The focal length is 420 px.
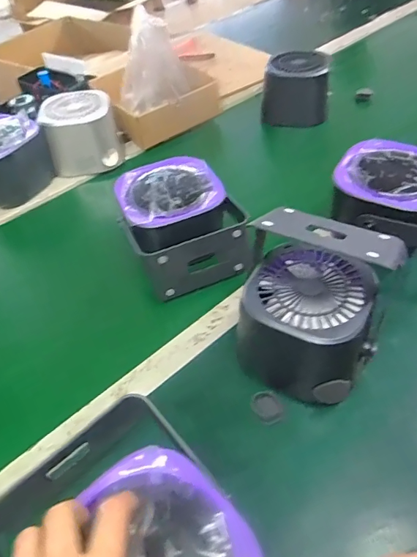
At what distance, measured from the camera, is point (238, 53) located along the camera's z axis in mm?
1045

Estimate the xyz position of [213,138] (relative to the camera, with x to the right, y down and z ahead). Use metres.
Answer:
(0.012, -0.296, 0.904)

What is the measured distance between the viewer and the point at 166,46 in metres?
0.802

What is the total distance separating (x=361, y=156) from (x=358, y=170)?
0.080ft

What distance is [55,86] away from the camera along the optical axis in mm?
951

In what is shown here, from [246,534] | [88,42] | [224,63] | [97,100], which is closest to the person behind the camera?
[246,534]

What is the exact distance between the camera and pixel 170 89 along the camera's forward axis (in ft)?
2.792

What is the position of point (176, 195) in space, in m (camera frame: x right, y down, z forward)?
(-0.044, -0.114, 0.585)

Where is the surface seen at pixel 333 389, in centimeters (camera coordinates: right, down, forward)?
(13.1, 11.6, 44.2)

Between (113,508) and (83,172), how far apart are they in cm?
65.1

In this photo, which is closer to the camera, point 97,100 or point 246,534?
point 246,534

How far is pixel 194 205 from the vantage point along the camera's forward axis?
0.568 metres

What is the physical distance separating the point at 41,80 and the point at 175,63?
333 millimetres

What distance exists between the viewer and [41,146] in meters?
0.749

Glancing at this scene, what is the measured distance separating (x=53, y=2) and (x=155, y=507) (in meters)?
2.782

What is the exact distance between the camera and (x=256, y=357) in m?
0.471

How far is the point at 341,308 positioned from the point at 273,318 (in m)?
0.067

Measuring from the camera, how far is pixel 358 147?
23.78 inches

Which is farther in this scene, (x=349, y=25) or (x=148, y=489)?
(x=349, y=25)

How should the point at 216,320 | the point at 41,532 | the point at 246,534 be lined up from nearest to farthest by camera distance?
the point at 41,532, the point at 246,534, the point at 216,320

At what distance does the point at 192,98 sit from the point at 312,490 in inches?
27.56

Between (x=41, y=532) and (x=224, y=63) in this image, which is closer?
(x=41, y=532)

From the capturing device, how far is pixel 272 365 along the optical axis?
46.6 centimetres
